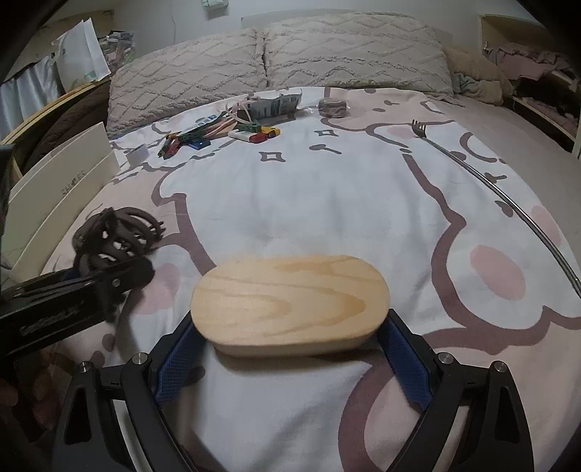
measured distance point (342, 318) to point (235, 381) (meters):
0.053
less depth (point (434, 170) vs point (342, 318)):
point (342, 318)
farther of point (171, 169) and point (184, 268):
point (171, 169)
